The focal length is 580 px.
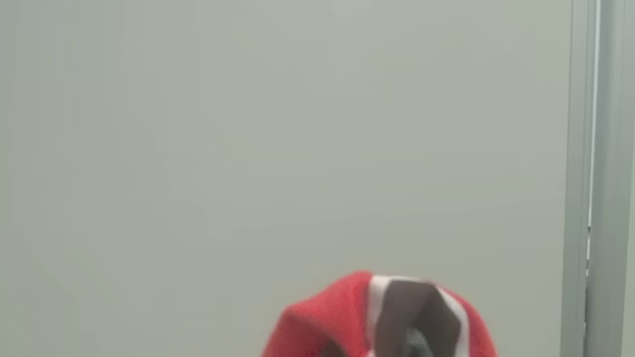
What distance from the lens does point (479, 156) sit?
0.490 meters

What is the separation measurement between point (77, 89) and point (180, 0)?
0.102m

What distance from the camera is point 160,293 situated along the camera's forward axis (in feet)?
1.560

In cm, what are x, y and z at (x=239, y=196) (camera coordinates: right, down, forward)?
(-6.1, 1.6, 48.1)

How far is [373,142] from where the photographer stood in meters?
0.486

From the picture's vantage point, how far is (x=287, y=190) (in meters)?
0.483

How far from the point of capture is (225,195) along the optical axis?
1.577 feet

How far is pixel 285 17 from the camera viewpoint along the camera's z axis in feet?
1.585

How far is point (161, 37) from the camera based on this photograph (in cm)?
48.1

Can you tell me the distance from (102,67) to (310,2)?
0.540ft

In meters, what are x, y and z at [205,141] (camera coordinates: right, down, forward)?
(-0.086, -0.027, 0.481)

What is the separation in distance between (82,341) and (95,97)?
0.192m

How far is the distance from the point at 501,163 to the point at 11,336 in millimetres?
428

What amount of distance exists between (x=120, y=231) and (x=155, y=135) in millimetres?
80

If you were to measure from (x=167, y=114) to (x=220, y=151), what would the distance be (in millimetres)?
48

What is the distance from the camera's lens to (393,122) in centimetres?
48.7

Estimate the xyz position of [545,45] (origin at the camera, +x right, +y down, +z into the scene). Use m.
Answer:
(0.191, -0.111, 0.495)

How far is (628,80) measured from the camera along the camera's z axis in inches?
19.20
